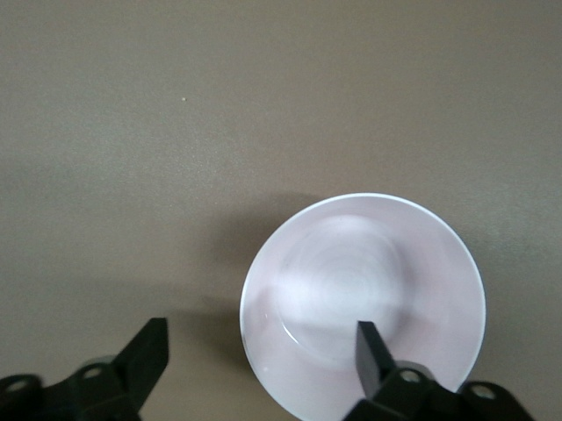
How far ahead of your fingertips is the pink bowl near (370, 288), counting only the way the gripper faces in cm? Digits only.
Answer:
4.1
Should you shift left or right to be lined up with the pink bowl?
Answer:
right
Measure how far the pink bowl sits above or below the gripper's centerline in the wrist view. In cm, please.
Answer:
up by 1.4
